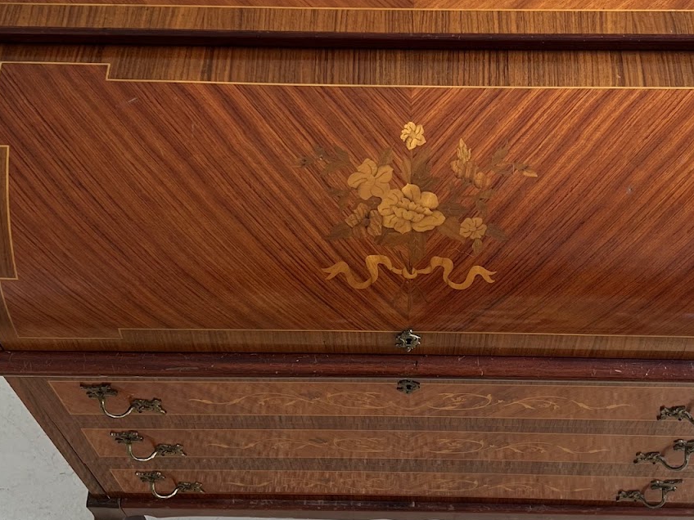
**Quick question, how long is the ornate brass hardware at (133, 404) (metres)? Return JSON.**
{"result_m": 0.10}

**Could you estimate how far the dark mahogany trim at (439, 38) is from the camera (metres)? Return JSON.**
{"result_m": 1.41}

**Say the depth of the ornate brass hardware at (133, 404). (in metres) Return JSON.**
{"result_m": 1.58}

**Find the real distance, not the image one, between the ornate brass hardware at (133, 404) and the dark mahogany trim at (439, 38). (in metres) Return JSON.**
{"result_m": 0.56}

